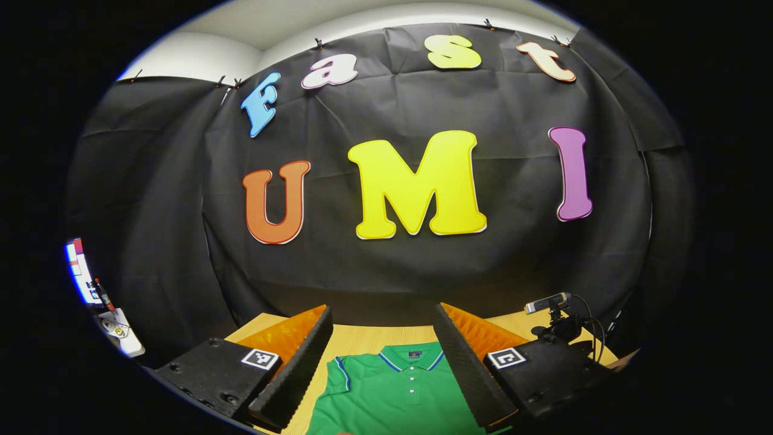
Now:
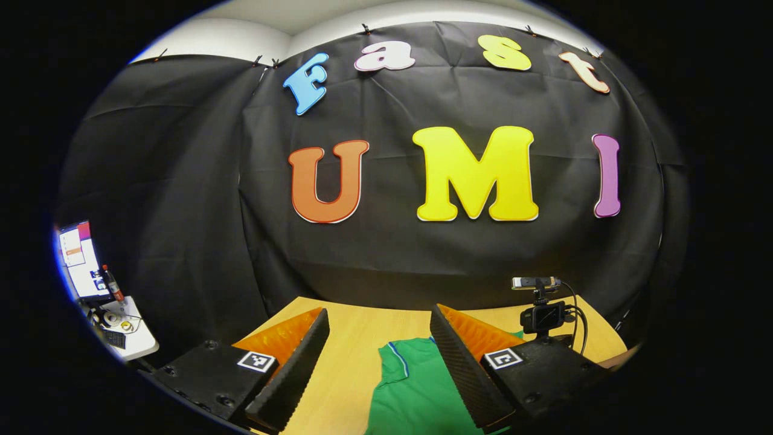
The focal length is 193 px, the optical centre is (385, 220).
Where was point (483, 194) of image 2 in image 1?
[422, 208]
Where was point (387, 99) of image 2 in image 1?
[327, 117]
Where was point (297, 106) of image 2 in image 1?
[251, 128]
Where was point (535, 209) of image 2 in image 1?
[483, 220]
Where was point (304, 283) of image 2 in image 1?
[265, 301]
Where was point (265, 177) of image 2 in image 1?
[224, 200]
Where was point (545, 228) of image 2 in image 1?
[497, 239]
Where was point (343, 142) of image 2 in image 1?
[288, 164]
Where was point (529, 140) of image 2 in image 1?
[471, 144]
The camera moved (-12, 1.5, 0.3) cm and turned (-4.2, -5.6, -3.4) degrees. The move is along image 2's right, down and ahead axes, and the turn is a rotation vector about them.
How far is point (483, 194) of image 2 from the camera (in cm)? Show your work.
Match in image 1: (422, 208)
Lens distortion: too large to triangulate
Depth by eye: about 48.1 cm
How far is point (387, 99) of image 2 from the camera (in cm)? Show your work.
Match in image 1: (327, 117)
Lens distortion: too large to triangulate
Depth by eye: about 52.1 cm
